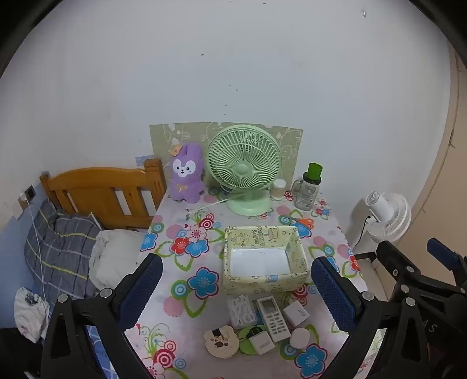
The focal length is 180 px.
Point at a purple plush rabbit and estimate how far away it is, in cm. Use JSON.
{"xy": [187, 186], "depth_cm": 64.9}
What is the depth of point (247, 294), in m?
0.415
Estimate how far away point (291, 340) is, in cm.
30.6
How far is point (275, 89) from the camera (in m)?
0.526
